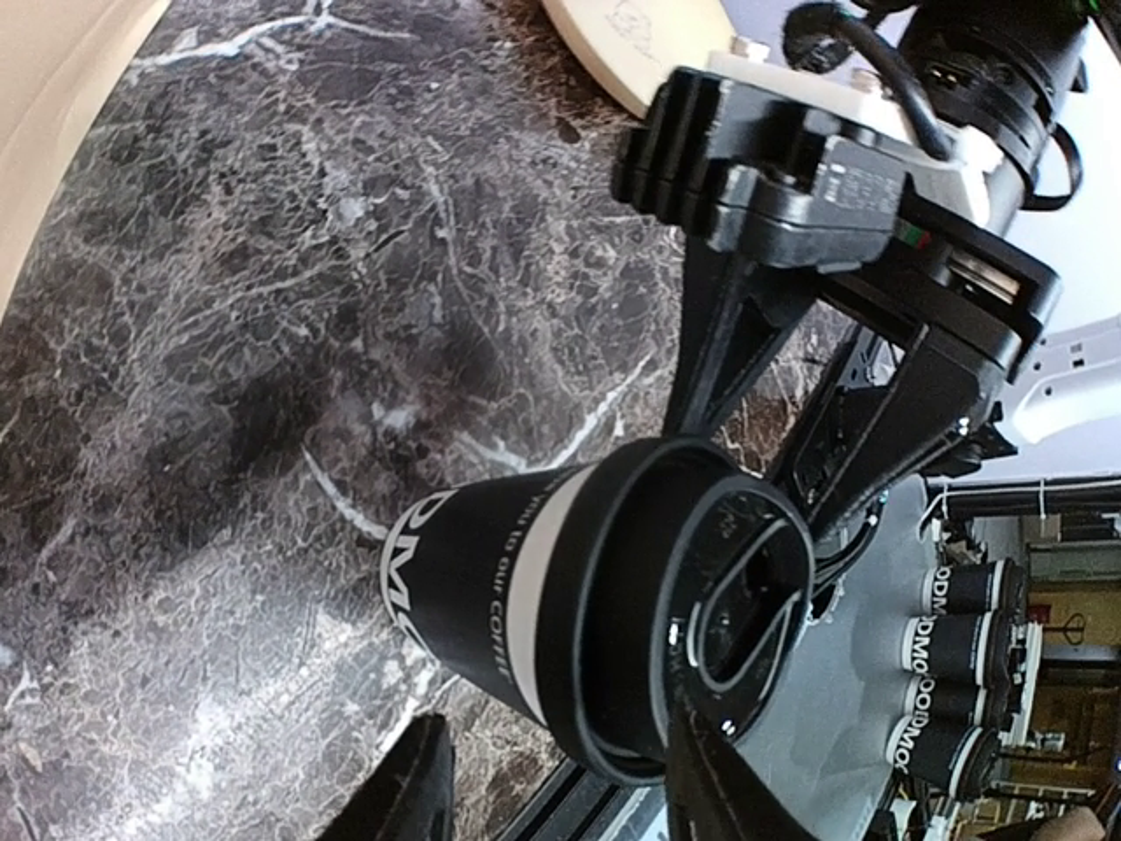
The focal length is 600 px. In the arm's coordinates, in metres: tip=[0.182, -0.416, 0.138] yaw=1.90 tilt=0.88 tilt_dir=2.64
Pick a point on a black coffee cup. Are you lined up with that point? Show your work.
Black coffee cup: at (589, 594)
Going straight down, the gripper lands at: (312, 623)
Gap right in the picture ≈ 0.015 m
Gap up in the picture ≈ 0.023 m
Picture right, in the arm's axes = (cos(yaw), sin(yaw)) = (cos(1.90), sin(1.90)) = (-0.323, 0.946)
Picture up, in the arm's axes = (-sin(yaw), cos(yaw)) = (-0.946, -0.323)
Move = gap right × picture right + gap up × picture up = 0.015 × (-0.323, 0.946) + 0.023 × (-0.946, -0.323) = (-0.027, 0.007) m
Target = tip + move = (0.182, -0.416) + (-0.027, 0.007) = (0.155, -0.409) m
Distance to move = √((-0.027)² + 0.007²) = 0.028 m
Lined up (within 0.02 m)? 0.028 ≥ 0.02, so no
